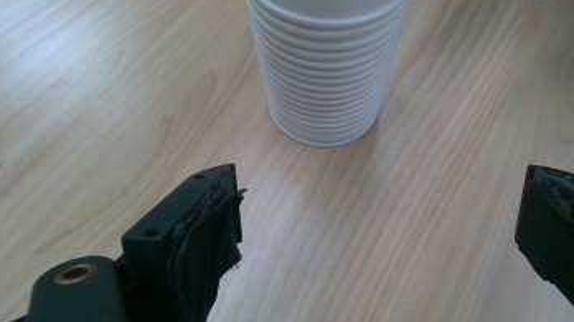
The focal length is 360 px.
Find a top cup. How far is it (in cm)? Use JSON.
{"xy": [329, 5], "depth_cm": 12.8}
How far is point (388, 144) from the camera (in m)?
0.22
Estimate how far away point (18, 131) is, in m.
0.21
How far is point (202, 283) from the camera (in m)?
0.08
